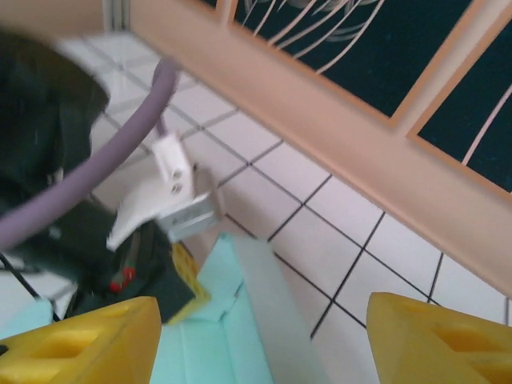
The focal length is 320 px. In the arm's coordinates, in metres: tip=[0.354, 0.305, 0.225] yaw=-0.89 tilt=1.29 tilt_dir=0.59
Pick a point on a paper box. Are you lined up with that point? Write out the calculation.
Paper box: at (214, 339)
Spot straight below the gripper: below the image
Error right in the image ≈ 0.021 m
Error up in the image ≈ 0.074 m
Image right, in the arm's axes = (cos(yaw), sin(yaw)) = (cos(-0.89), sin(-0.89)) = (0.629, -0.777)
Image up, in the arm's axes = (-sin(yaw), cos(yaw)) = (0.777, 0.629)
Move = error right × image right + error up × image up = 0.021 × (0.629, -0.777) + 0.074 × (0.777, 0.629) = (0.071, 0.030) m
New position = tip + move = (0.354, 0.305) + (0.071, 0.030) = (0.425, 0.335) m
Distance to move = √(0.071² + 0.030²) = 0.077 m
Lined up (within 0.02 m)? 0.077 ≥ 0.02, so no
